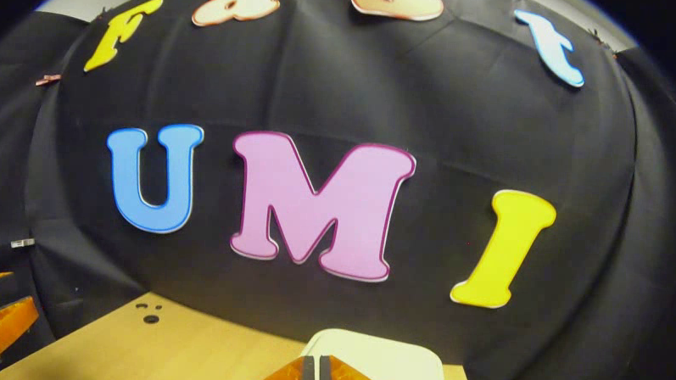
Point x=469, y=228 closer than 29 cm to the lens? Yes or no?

no

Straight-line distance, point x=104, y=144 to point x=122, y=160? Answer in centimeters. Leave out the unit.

11.7

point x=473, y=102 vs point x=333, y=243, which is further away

point x=333, y=243

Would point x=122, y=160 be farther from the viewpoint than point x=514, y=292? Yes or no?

yes

